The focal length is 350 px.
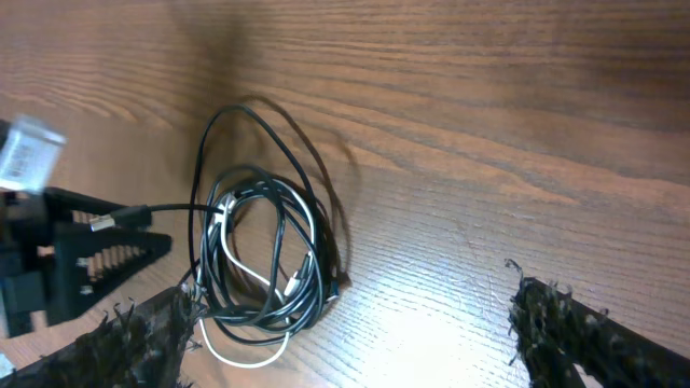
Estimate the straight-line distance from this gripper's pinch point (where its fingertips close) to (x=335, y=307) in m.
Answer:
0.190

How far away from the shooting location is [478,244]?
0.224 meters

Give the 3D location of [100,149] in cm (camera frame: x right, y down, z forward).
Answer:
(-31.8, -5.7, 45.8)

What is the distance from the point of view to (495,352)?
0.218 meters

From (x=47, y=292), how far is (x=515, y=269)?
0.292 meters

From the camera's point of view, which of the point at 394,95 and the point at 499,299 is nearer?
the point at 499,299

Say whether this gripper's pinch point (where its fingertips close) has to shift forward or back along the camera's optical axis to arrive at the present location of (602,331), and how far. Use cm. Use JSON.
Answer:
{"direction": "back", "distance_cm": 2.9}

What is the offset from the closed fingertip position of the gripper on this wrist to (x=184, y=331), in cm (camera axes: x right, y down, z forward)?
(-4.4, 0.5, 0.4)

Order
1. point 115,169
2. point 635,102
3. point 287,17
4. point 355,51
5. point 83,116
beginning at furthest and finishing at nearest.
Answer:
point 83,116 → point 115,169 → point 287,17 → point 355,51 → point 635,102

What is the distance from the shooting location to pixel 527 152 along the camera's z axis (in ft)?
0.691

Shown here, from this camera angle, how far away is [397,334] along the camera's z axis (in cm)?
25.0

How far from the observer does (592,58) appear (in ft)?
0.640

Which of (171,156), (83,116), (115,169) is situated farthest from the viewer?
(83,116)

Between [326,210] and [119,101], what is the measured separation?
1.103ft

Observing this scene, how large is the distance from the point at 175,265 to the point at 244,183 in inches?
5.51

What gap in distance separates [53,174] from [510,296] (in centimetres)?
63.2

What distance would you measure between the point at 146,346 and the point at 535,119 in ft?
0.727

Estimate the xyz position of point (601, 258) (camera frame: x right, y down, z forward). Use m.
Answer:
(0.144, 0.036, 0.192)

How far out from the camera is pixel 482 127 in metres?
0.224

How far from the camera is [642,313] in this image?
183 mm

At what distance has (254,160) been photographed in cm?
32.1

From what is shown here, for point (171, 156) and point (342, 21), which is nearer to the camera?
point (342, 21)

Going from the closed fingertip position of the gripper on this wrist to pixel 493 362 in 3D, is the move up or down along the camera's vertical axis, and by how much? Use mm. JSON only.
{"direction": "down", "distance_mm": 72}

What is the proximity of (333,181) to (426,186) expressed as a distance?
7.5cm

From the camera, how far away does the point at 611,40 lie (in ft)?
0.626

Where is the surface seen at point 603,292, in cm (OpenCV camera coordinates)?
(14.4, 5.5, 19.1)

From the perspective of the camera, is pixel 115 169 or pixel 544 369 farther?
pixel 115 169
